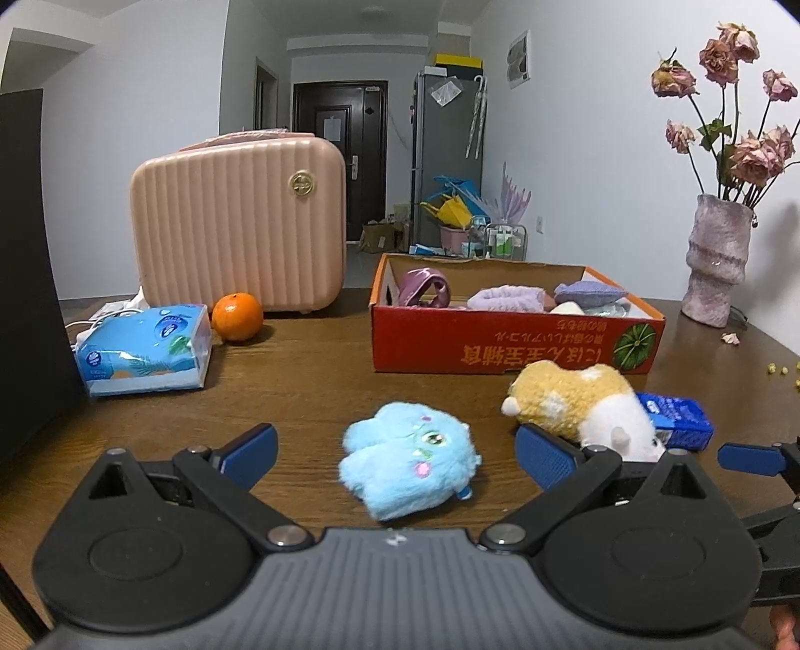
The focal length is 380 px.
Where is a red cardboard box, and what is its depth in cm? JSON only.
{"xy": [412, 339], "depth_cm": 35.3}
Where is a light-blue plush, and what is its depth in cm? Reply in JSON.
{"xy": [412, 457], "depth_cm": 21.4}
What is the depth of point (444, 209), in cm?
260.1
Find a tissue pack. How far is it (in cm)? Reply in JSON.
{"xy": [159, 348], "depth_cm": 30.0}
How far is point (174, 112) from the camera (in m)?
2.00
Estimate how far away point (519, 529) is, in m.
0.06
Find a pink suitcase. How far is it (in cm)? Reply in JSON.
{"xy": [231, 213], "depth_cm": 42.1}
